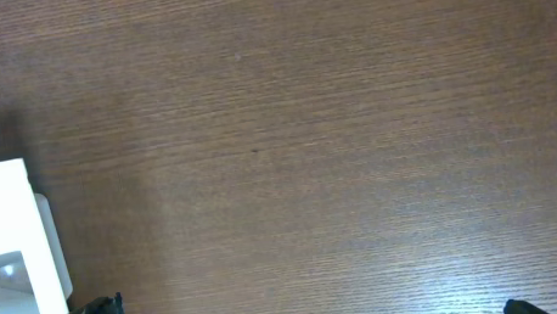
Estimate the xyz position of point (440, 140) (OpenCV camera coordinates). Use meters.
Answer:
(0.118, -0.012, 0.279)

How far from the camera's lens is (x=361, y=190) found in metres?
0.289

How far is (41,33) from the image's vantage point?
0.314m

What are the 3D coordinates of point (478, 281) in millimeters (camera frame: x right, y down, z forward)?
(151, 94, 282)

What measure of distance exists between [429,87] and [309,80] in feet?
0.285

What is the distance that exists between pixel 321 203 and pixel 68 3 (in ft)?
0.789

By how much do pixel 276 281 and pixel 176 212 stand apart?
0.307ft

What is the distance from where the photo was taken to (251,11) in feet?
0.958

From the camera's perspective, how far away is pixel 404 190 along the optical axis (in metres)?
0.285

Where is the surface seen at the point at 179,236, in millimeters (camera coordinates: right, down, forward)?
(-76, 62, 310)

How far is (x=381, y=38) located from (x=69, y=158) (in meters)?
0.253

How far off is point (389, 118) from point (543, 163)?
116mm

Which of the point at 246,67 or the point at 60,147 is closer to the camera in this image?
the point at 246,67

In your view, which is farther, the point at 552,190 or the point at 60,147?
the point at 60,147

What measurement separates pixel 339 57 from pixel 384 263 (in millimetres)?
156

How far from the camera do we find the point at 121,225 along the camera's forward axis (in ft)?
1.037

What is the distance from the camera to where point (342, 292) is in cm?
29.6

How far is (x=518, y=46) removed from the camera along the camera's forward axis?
268 mm

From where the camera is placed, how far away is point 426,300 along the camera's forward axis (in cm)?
28.8

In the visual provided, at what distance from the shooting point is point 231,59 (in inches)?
11.65

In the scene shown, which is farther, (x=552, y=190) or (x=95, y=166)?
(x=95, y=166)
